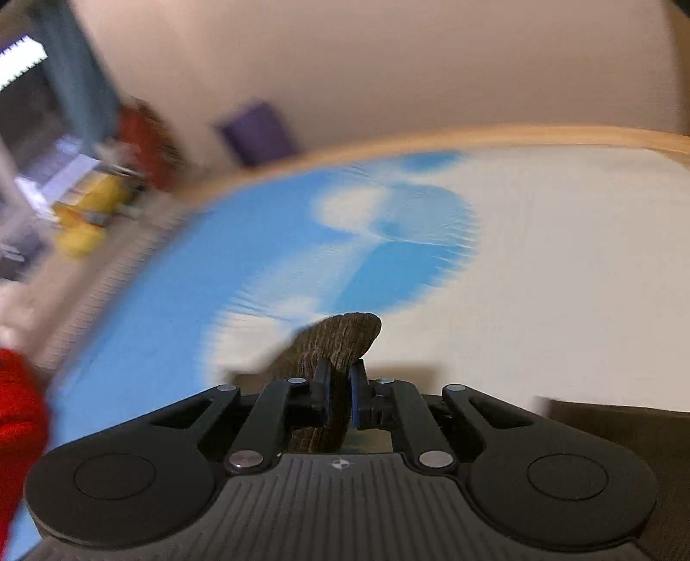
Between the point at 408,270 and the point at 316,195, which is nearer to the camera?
the point at 408,270

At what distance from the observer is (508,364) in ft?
0.780

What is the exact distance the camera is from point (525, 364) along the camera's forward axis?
0.229 m

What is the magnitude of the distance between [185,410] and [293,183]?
693 mm

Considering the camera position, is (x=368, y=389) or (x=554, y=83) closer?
(x=368, y=389)

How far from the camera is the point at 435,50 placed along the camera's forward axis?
0.637 metres

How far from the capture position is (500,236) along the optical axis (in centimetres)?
33.8

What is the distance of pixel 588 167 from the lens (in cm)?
32.7

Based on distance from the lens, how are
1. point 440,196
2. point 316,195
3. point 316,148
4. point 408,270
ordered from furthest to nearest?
point 316,148, point 316,195, point 440,196, point 408,270

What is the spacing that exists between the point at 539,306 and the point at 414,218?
22.3cm

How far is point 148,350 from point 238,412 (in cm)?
52.5

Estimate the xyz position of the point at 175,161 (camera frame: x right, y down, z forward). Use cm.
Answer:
(-64.9, -49.7, 104.9)

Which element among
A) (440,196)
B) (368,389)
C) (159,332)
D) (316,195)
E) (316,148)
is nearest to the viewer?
(368,389)

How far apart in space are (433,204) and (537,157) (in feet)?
0.592

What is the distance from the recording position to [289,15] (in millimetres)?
701

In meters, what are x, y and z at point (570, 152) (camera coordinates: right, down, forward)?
(0.326, -0.200, 0.353)

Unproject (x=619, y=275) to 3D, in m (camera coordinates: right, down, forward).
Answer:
(0.265, -0.015, 0.228)

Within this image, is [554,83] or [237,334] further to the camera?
[554,83]

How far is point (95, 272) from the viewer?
0.876 metres

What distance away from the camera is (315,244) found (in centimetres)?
49.4

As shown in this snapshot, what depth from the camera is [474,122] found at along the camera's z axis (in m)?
0.743

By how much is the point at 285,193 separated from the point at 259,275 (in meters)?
0.266

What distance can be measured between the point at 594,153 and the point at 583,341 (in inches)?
12.17
